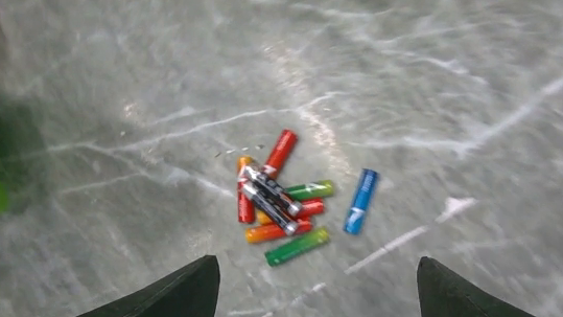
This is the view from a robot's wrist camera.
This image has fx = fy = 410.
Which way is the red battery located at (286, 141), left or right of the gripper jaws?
Measured against the claw, the red battery located at (286, 141) lies left.

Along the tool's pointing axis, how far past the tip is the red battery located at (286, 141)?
Looking down the gripper's axis, the fingertips are behind the red battery located at (286, 141) by 5.0 inches.

